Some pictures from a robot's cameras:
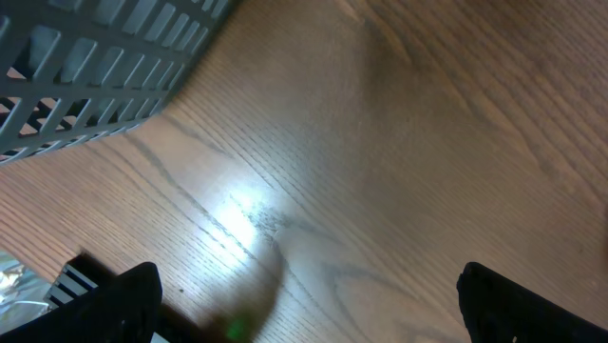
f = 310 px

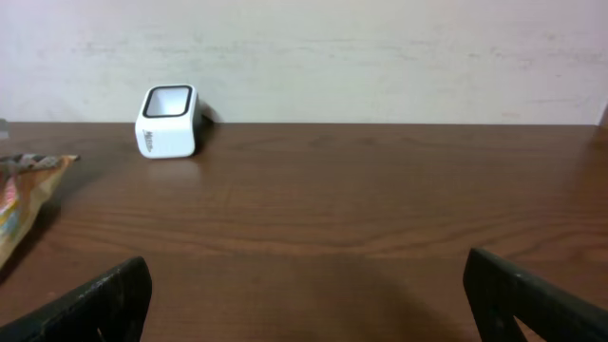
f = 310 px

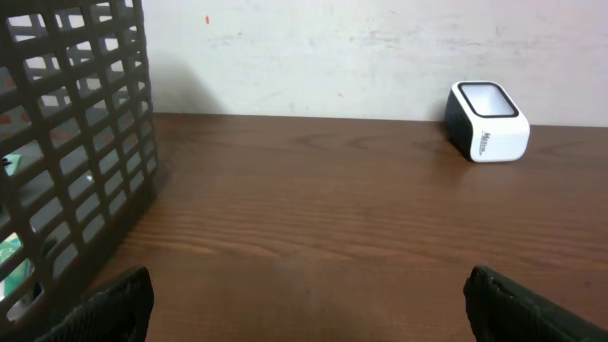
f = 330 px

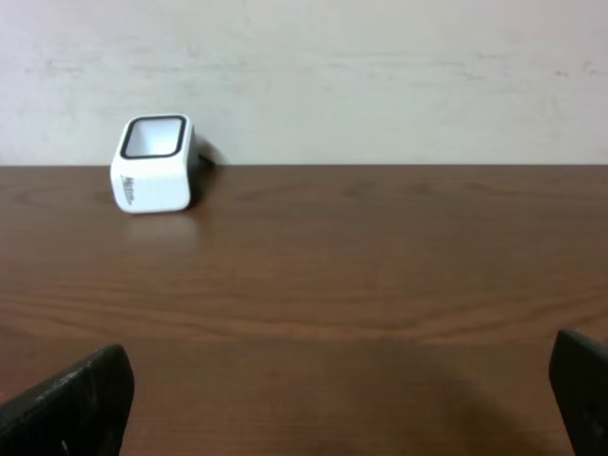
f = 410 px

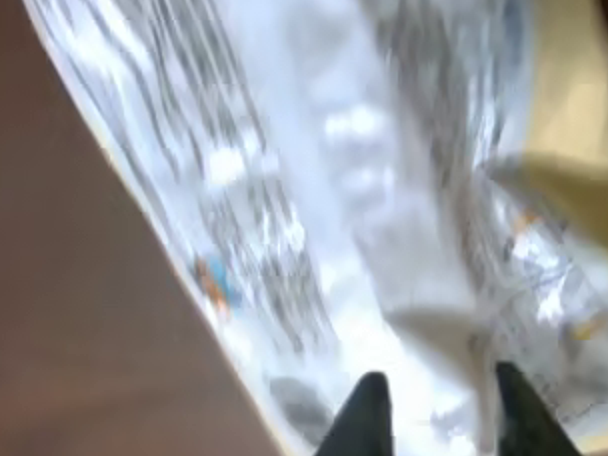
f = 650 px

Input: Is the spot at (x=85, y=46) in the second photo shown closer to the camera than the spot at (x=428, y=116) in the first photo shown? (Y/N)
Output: N
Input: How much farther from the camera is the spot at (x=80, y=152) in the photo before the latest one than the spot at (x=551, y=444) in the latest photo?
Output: 22.4in
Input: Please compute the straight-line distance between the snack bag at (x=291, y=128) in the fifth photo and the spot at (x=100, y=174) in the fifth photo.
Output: about 2.5in
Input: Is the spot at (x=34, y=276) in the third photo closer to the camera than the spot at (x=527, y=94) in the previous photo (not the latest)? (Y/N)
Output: Y
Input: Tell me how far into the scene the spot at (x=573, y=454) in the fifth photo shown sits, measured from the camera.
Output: about 2.6in
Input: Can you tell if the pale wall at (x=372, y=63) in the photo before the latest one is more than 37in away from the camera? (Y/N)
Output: N
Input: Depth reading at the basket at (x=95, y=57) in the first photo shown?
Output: about 6.5in
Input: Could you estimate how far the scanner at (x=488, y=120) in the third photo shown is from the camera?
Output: about 17.7in
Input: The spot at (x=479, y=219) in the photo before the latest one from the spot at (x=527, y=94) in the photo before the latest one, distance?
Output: about 8.1in
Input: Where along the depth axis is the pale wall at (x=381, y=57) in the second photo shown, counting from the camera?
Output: about 21.1in
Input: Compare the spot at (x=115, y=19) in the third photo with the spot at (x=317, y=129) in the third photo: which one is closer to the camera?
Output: the spot at (x=115, y=19) in the third photo
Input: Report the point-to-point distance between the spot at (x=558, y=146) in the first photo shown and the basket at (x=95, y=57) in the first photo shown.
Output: about 15.1in
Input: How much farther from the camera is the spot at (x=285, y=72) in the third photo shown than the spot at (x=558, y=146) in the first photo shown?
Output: 10.6in
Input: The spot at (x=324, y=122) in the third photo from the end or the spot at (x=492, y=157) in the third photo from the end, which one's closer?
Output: the spot at (x=492, y=157) in the third photo from the end
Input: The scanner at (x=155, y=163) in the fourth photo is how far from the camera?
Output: about 18.7in
